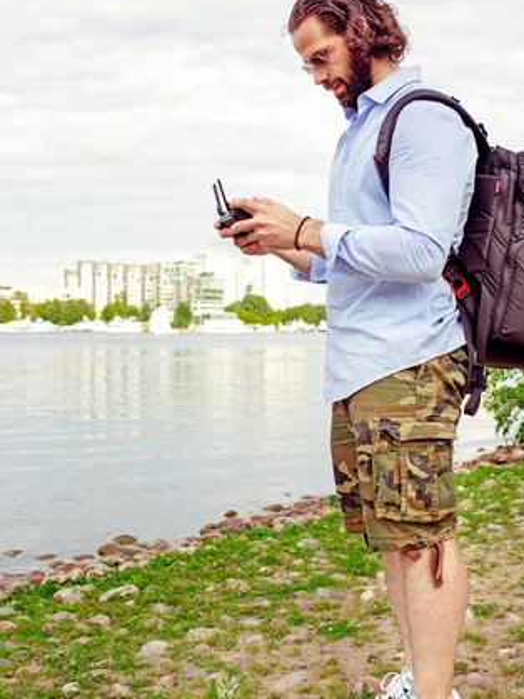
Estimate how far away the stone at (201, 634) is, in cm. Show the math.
Opposite edges: (185, 636), (217, 632)
Actual size: about 18.4 cm
Apparent size = sqrt((217 - 185)^2 + (636 - 632)^2) = 32 px
Focal length: about 950 px
Distance from the camera = focal length * actual size / apparent size = 950 * 18.4 / 32 = 546.2 cm
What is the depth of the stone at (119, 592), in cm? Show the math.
Opposite edges: (98, 597), (138, 588)
Actual size: about 28.9 cm
Apparent size = sqrt((138 - 98)^2 + (597 - 588)^2) = 41 px
Distance from the camera = focal length * actual size / apparent size = 950 * 28.9 / 41 = 669.6 cm
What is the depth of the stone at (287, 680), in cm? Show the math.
Opposite edges: (271, 688), (307, 676)
Actual size: about 18.3 cm
Apparent size = sqrt((307 - 271)^2 + (688 - 676)^2) = 38 px
Distance from the camera = focal length * actual size / apparent size = 950 * 18.3 / 38 = 457.5 cm
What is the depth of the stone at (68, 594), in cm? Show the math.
Opposite edges: (54, 598), (82, 592)
Actual size: about 20.8 cm
Apparent size = sqrt((82 - 54)^2 + (598 - 592)^2) = 29 px
Distance from the camera = focal length * actual size / apparent size = 950 * 20.8 / 29 = 681.4 cm
